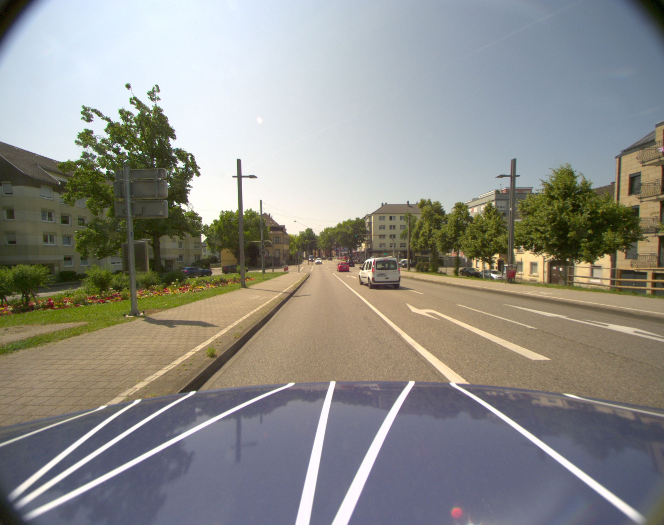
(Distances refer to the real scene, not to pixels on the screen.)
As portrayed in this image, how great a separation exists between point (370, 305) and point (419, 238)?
103 feet

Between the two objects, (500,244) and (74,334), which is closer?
(74,334)

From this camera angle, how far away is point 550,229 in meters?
13.5

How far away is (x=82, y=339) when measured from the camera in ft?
15.7

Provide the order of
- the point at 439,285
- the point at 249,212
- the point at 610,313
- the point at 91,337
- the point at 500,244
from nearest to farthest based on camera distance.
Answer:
1. the point at 91,337
2. the point at 610,313
3. the point at 439,285
4. the point at 500,244
5. the point at 249,212

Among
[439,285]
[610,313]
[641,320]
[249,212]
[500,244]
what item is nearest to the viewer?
[641,320]

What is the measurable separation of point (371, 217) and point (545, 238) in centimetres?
6283

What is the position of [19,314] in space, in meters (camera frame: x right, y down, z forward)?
(-10.31, 1.61, 7.65)

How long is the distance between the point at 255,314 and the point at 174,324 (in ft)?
6.97

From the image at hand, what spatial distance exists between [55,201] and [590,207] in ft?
165

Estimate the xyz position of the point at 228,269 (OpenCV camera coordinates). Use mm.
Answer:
(-17807, 727, 39641)

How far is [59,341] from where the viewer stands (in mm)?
4632

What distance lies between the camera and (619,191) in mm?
20275

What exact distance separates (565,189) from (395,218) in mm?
61022

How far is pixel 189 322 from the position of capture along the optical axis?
626cm

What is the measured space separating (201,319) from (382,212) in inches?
2786

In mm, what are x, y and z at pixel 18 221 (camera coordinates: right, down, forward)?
(-34906, -4815, 25883)

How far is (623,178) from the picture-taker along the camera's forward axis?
20.0 m

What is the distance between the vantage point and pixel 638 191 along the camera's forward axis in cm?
1910

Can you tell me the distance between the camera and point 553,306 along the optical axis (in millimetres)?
8505

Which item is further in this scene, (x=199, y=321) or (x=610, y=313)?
(x=610, y=313)

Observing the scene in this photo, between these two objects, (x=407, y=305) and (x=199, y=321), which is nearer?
(x=199, y=321)

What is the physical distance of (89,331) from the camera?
531cm
